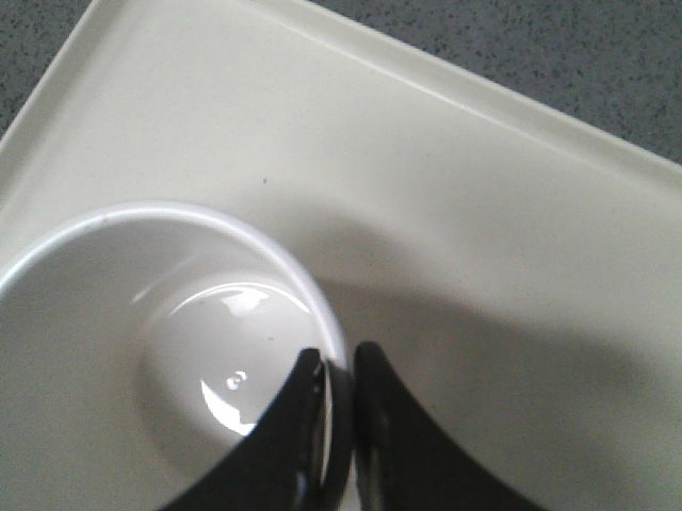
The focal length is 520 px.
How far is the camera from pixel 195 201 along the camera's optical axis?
21.6 cm

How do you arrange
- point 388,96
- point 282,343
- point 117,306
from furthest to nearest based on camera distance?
point 388,96 > point 282,343 > point 117,306

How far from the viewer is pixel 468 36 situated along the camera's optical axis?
8.78 inches

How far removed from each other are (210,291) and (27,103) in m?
0.117

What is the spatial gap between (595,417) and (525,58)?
144mm

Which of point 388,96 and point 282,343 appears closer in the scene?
point 282,343

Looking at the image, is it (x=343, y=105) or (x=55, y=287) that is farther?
(x=343, y=105)

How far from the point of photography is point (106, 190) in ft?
0.719

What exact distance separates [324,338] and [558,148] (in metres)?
0.144

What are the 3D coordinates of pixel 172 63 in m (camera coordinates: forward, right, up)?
(0.228, -0.071, 0.077)

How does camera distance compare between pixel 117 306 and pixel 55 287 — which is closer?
pixel 55 287

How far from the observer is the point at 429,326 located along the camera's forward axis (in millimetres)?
201

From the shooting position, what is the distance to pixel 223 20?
0.229 meters

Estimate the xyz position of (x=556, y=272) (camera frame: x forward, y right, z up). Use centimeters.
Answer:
(20.1, 8.4, -1.1)

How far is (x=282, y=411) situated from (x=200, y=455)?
101 mm

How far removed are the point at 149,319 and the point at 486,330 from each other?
12.1 cm

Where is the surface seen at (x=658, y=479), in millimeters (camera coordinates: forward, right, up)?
(186, 113, -84)

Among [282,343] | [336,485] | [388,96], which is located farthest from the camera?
[388,96]

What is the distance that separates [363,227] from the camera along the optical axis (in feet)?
0.687

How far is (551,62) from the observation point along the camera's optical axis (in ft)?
0.718

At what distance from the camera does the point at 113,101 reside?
226 millimetres

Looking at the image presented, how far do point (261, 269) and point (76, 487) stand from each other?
0.250 ft

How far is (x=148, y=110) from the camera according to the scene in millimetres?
224
